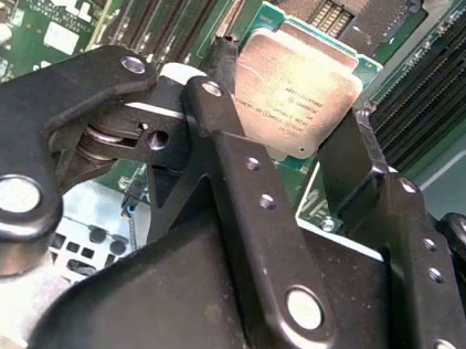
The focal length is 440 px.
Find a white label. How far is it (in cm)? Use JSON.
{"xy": [60, 39], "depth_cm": 19.3}
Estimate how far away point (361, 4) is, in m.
0.176
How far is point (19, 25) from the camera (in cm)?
19.0
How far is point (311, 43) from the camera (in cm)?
13.7
